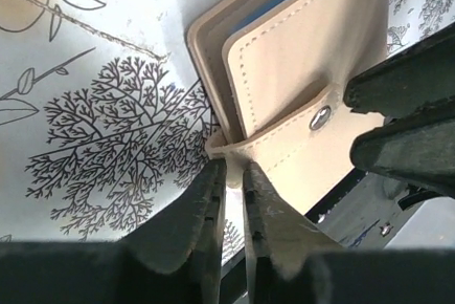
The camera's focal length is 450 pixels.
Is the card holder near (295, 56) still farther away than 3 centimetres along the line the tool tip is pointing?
no
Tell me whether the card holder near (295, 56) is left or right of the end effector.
right
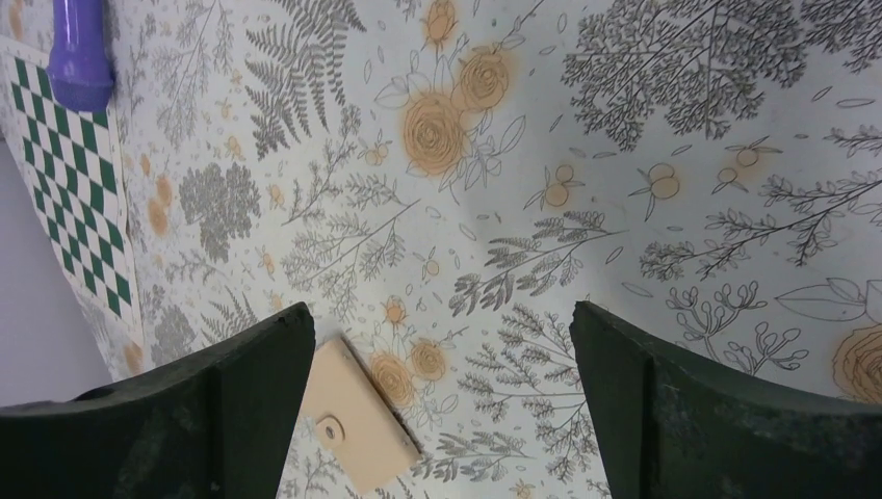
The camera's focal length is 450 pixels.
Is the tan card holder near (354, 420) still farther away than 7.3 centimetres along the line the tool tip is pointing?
no
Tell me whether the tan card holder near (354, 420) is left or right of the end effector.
left
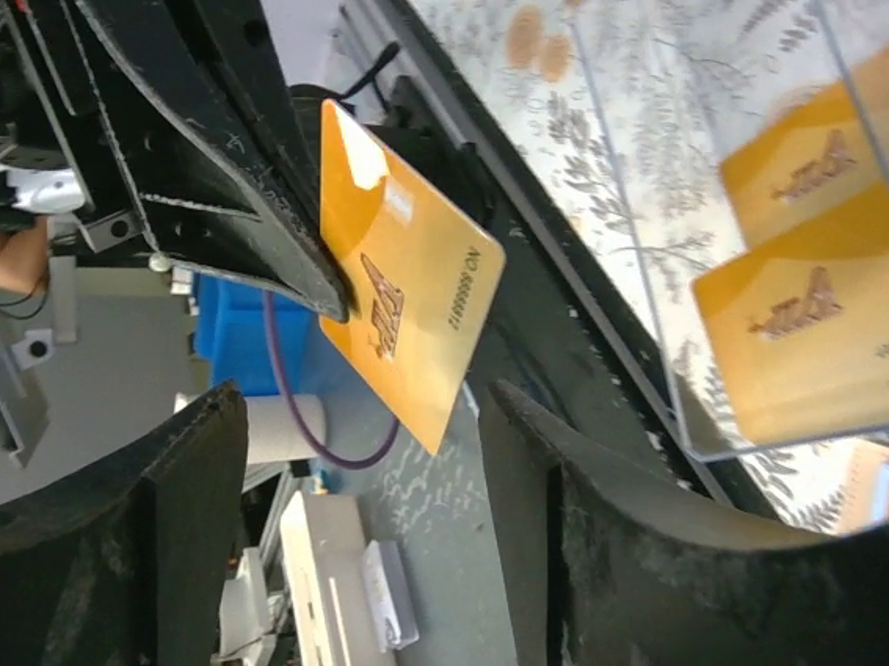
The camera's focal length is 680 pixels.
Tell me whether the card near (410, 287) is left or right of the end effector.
right
